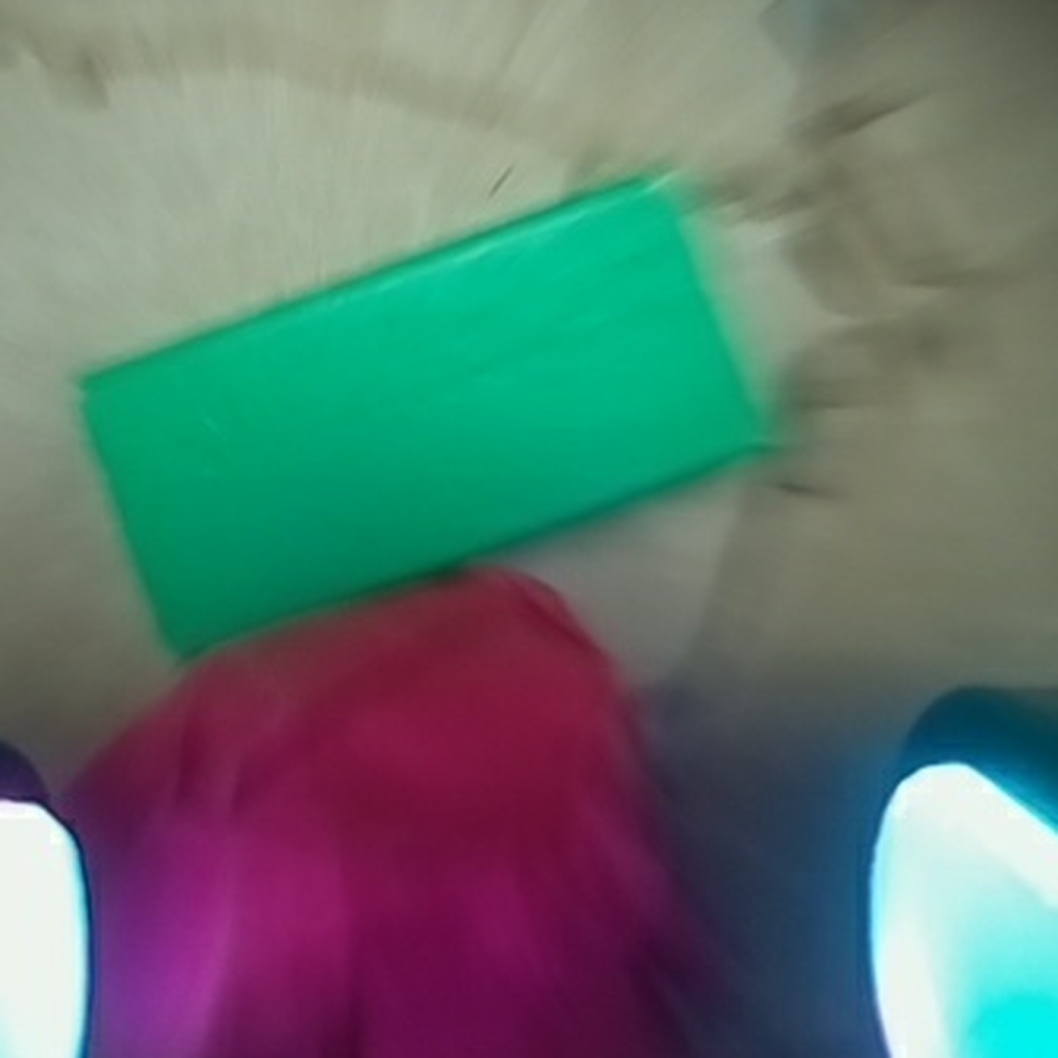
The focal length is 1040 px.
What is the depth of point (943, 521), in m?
0.107
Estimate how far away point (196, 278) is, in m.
0.107
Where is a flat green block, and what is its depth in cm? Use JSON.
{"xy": [417, 439], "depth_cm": 9.9}
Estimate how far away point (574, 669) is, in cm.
10.1
